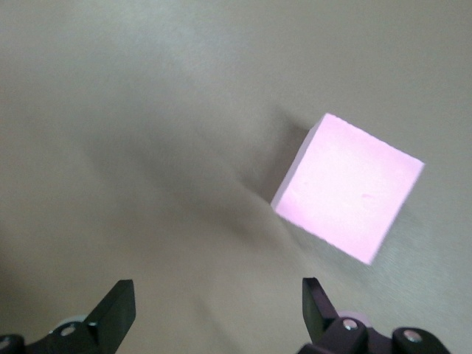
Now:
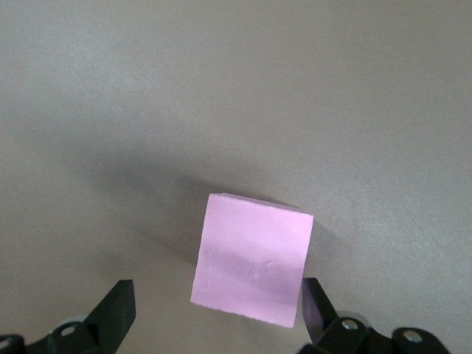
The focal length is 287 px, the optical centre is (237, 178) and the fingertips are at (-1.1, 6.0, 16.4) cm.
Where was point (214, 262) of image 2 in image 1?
[310, 180]
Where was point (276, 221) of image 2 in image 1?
[385, 158]
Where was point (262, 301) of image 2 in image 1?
[347, 230]
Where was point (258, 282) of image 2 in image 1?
[348, 211]
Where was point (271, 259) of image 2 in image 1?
[367, 192]
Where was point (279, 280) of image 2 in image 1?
[369, 215]
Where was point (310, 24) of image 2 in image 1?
out of view
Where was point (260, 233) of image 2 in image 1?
[365, 165]
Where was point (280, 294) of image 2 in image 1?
[367, 228]
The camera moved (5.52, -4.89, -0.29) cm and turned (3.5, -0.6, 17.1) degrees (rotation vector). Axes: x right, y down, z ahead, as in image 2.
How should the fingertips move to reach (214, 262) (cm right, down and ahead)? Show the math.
Match in image 1: (310, 180)
Lens distortion: small
Without the rotation = (310, 180) rotated by (-3.5, 0.6, -17.1) degrees = (313, 175)
Disparity in x = 313 - 214 = 99 px
Pixels from centre = 313 - 237 = 76 px
Depth = (focal length · move right - pixels from centre · move ahead) / disparity = (287 · 5.52 - 76 · (-0.29)) / 99 = (1584.24 - (-22.04)) / 99 = 1606.28 / 99 = 16.2 cm
Right of the camera = (x - centre x) · depth / focal length = (214 - 237) · 16.2 / 287 = -1.3 cm
Down from the camera = (y - centre y) · depth / focal length = (262 - 178) · 16.2 / 287 = 4.7 cm
From the fingertips = (right, down, depth) - fingertips = (-1.3, 4.7, 16.2) - (-1.1, 6.0, 16.4) = (-0.2, -1.3, -0.2) cm
Between the fingers? maybe
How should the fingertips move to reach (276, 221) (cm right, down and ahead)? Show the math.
Match in image 1: (385, 158)
Lens distortion: small
Without the rotation = (385, 158) rotated by (-3.5, 0.6, -17.1) degrees = (378, 132)
Disparity in x = 378 - 276 = 102 px
Pixels from centre = 378 - 237 = 141 px
Depth = (focal length · move right - pixels from centre · move ahead) / disparity = (287 · 5.52 - 141 · (-0.29)) / 102 = (1584.24 - (-40.89)) / 102 = 1625.13 / 102 = 15.9 cm
Right of the camera = (x - centre x) · depth / focal length = (276 - 237) · 15.9 / 287 = 2.2 cm
Down from the camera = (y - centre y) · depth / focal length = (221 - 178) · 15.9 / 287 = 2.4 cm
From the fingertips = (right, down, depth) - fingertips = (2.2, 2.4, 15.9) - (-1.1, 6.0, 16.4) = (3.3, -3.6, -0.5) cm
Between the fingers? no
